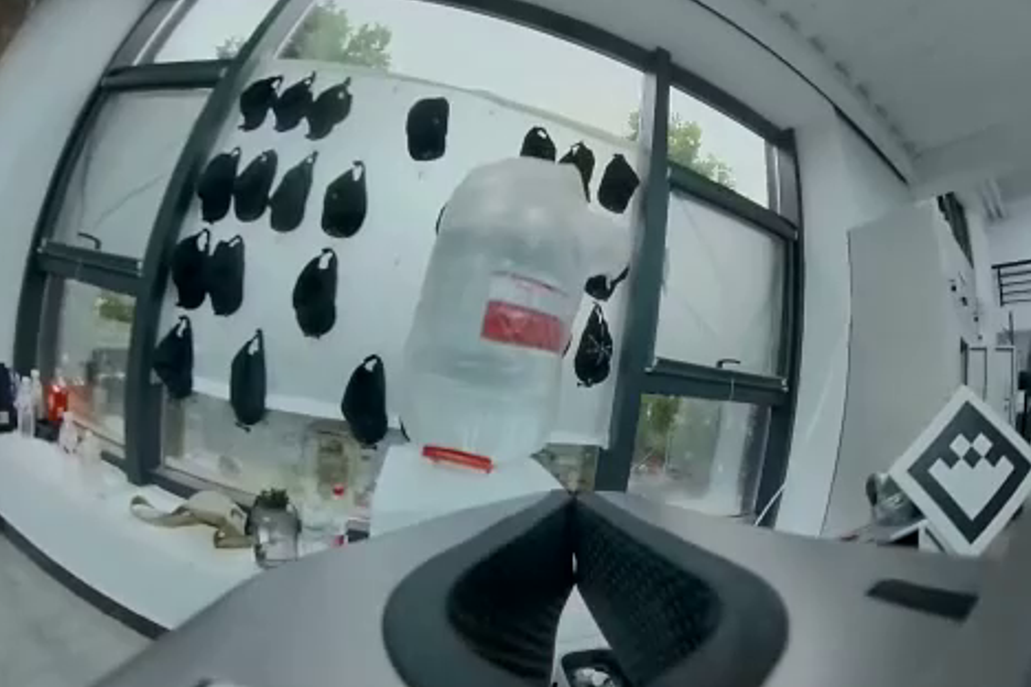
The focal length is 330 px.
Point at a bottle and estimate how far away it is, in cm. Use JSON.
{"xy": [503, 287], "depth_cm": 46.2}
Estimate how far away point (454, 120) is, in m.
1.058
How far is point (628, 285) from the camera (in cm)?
120.1
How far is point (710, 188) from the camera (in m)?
1.322
